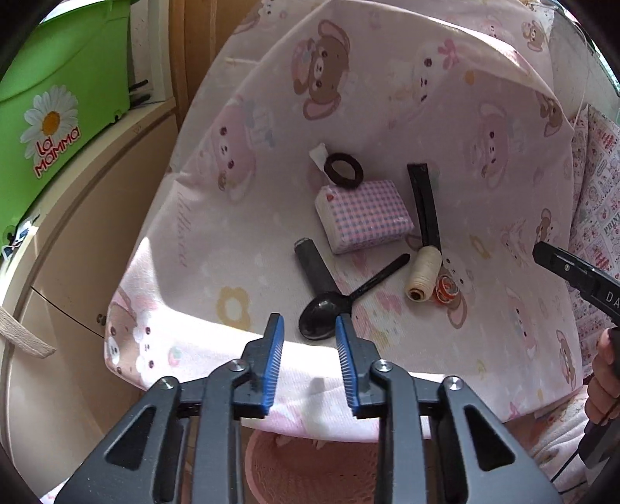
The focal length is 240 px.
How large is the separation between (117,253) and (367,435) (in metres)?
0.445

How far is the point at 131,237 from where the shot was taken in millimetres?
356

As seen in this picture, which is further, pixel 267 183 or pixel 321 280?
pixel 267 183

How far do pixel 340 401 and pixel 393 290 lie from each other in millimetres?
95

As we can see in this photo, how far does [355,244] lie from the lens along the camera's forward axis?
180 millimetres

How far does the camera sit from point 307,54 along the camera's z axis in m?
0.144

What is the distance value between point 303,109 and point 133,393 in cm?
63.1

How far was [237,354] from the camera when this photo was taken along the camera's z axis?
0.138 m

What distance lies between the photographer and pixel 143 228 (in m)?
0.191

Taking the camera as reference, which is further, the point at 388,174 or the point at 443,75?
the point at 388,174

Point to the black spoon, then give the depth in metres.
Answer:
[341, 299], 0.160 metres

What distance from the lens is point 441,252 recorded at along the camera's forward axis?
202 mm

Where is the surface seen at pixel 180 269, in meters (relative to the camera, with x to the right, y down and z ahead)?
(-0.094, 0.008, 0.157)

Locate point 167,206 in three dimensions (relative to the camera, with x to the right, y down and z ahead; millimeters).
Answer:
(-104, -39, 151)

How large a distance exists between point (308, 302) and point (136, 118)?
0.432m

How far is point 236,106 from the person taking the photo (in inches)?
5.94

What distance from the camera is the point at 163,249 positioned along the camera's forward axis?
147mm

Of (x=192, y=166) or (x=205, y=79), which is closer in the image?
(x=192, y=166)
